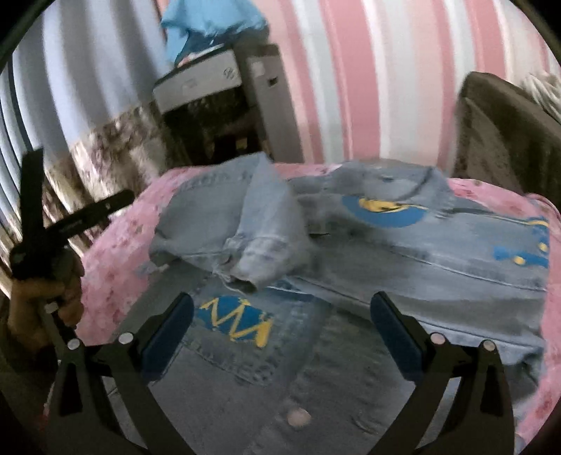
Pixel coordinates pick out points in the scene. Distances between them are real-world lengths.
The distance separating pixel (171, 319) and pixel (192, 55) is roughly 83.3 centimeters.
The straight-line distance between pixel (416, 105) and pixel (312, 379) is 80.4 centimeters.
Pixel (416, 105) has a depth from the camera of 53.7 centimeters.
Between pixel (252, 379) and pixel (338, 120), the nearer to the camera turns out to be pixel (252, 379).
The depth of pixel (199, 346) is 17.4 centimeters.
Pixel (192, 55) is more remote from the camera than pixel (312, 379) by 38.3 centimeters.
From where the picture was taken, pixel (171, 319) is about 7.9 centimeters away.
The actual distance between pixel (199, 346) and pixel (252, 379) is close to 6.2 centimeters.
